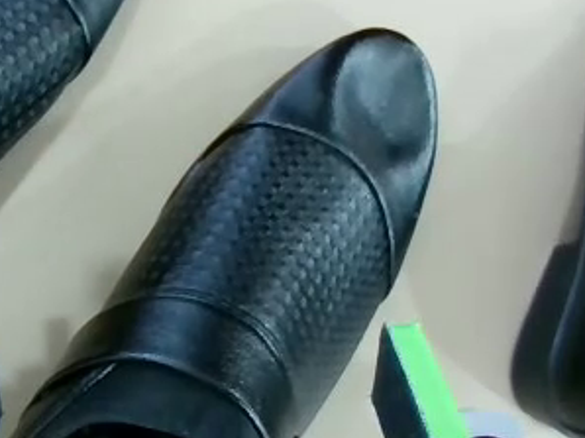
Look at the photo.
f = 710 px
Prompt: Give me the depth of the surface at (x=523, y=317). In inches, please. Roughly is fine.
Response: 12 inches

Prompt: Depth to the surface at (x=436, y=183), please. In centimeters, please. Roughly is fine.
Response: 29 centimeters

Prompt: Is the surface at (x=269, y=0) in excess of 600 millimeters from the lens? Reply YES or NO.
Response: NO

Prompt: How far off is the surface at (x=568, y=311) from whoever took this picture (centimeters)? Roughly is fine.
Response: 27 centimeters

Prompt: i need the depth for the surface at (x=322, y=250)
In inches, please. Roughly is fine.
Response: 9 inches

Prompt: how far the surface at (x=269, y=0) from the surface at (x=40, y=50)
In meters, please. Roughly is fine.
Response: 0.10 meters

